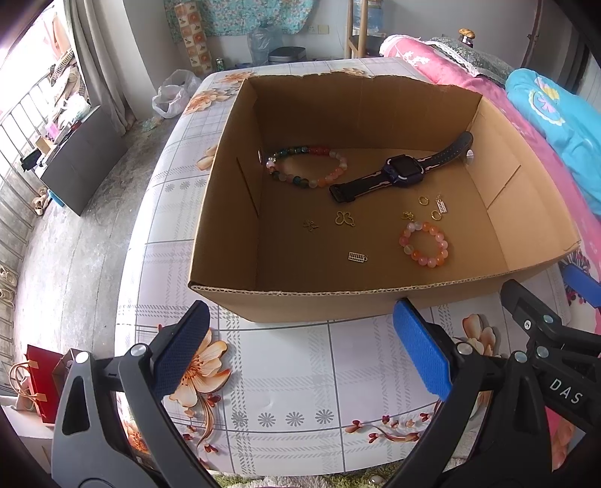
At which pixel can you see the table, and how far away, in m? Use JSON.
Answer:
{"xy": [293, 394], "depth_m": 0.159}

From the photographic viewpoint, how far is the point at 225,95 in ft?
1.276

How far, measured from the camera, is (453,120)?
22.4 cm

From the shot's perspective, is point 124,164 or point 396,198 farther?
point 124,164

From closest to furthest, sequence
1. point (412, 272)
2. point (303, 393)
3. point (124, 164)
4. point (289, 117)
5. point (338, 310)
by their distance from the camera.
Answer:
point (338, 310)
point (303, 393)
point (412, 272)
point (289, 117)
point (124, 164)

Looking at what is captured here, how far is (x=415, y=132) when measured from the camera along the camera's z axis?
0.251 m

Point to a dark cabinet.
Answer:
(79, 161)

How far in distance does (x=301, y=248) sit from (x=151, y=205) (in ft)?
0.692

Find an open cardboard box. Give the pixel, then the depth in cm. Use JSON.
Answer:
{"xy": [331, 297], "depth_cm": 9.2}

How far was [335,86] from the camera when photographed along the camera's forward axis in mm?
202

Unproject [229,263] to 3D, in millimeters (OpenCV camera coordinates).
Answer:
(-46, 15, 142)

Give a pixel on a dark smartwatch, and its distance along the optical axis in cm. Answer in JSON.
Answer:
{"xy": [404, 169], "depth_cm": 24.1}

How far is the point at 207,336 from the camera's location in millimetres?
184

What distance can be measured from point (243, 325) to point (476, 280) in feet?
0.589

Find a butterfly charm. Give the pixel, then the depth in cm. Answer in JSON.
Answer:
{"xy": [345, 219], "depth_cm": 23.1}

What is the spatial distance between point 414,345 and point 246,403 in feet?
0.501

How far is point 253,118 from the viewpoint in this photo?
21.8cm

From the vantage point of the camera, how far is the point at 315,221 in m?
0.232

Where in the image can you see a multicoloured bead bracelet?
[308, 167]

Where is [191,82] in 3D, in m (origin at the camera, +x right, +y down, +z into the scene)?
(-0.764, -1.083, 1.178)

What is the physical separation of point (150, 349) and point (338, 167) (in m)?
0.250

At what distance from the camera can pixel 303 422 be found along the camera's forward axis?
0.482 ft

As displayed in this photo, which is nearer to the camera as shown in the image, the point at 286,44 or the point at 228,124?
the point at 228,124
